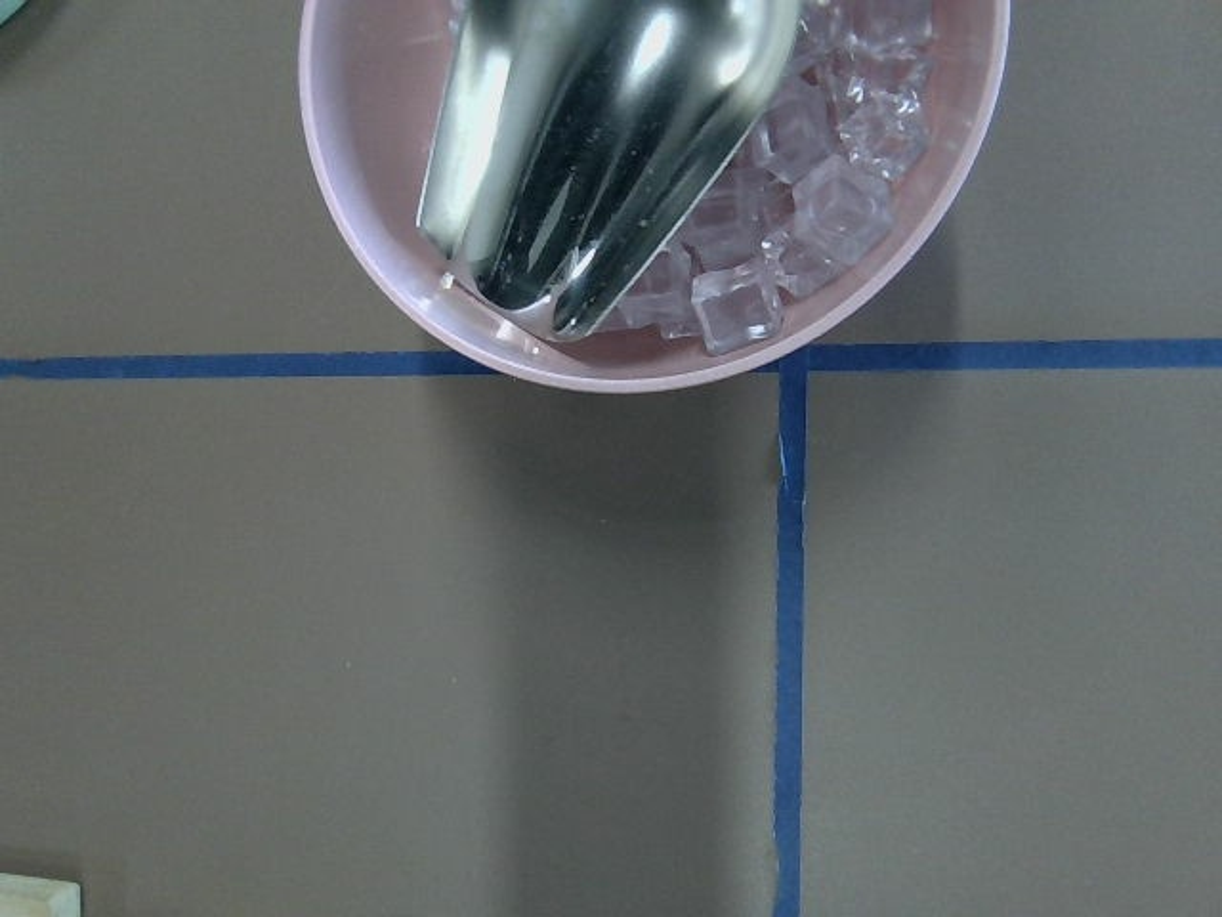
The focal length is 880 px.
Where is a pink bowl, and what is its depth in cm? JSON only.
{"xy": [380, 249], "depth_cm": 26.9}
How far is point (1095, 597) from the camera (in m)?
0.311
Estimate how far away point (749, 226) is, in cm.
28.8
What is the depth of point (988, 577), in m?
0.318
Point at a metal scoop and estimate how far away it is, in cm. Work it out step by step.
Position in the image: (592, 132)
Edge pixels: (440, 116), (715, 180)
Span in the image = sqrt((715 - 440)^2 + (180 - 116)^2) = 282 px
Real span ≈ 9.0 cm
Depth = focal length * real span / span in the image = 880 * 9.0 / 282 = 28.1 cm
